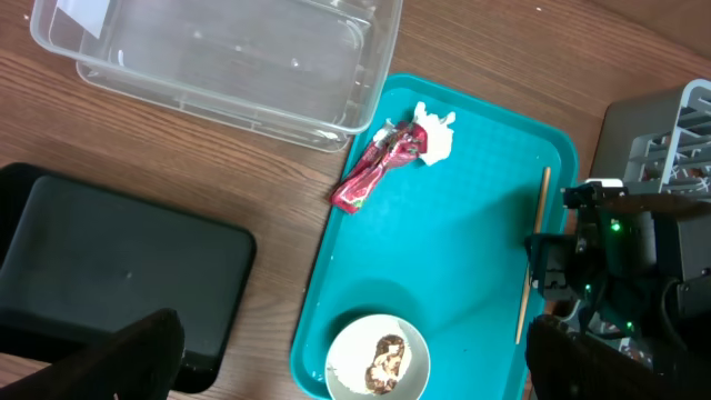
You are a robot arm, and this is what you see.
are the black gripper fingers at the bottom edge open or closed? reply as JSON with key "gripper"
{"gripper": "open"}
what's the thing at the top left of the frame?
clear plastic container
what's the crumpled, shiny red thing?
It looks like a crumpled wrapper or packet.
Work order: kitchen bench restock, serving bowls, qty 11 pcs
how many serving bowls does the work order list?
11 pcs
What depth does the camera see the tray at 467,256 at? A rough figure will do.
48 centimeters
